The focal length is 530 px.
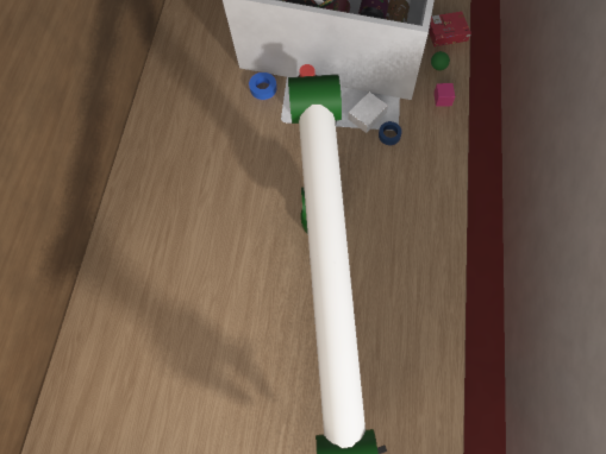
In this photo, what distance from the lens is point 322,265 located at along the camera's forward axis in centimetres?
61.7

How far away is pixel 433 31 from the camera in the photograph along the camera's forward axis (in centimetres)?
118.4

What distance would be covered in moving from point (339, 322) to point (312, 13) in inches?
25.20

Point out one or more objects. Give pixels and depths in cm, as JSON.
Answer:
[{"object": "block", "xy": [367, 112], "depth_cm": 111.3}]

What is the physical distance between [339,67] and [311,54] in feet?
0.221

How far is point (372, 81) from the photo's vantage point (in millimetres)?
1127

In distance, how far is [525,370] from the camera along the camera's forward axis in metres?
1.383

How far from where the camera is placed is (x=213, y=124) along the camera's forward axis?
115.5cm

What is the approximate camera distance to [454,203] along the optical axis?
1062 mm

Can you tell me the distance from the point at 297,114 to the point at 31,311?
1.932 feet

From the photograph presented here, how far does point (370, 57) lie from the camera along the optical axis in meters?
1.055

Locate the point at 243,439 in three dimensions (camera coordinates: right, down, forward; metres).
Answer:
(-0.100, 0.363, 0.929)

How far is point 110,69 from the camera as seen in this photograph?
42.30 inches

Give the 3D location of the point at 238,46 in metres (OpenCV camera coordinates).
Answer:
(-0.138, -0.392, 1.133)

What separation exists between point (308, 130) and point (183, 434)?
0.594m
